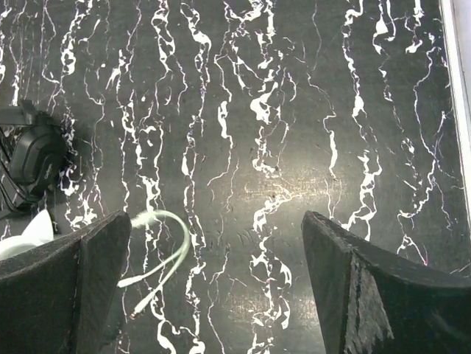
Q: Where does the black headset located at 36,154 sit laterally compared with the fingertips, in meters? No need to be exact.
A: 0.25 meters to the left.
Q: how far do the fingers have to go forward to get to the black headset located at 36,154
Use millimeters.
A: Approximately 216 millimeters.
